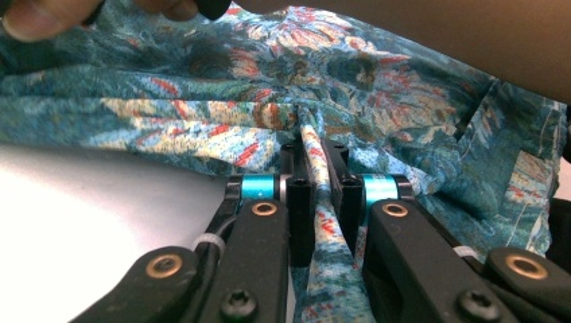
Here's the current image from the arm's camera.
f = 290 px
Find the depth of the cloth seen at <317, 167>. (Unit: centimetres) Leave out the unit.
9.3

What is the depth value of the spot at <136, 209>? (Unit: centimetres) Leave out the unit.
13.6

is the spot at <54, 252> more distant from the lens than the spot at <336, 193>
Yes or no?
Yes

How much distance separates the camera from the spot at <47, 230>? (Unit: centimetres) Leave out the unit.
12.3

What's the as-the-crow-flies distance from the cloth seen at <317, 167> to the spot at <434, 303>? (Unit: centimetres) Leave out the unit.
5.2

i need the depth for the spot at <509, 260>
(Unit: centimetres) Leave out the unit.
5.8

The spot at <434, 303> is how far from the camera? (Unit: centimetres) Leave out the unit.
4.8

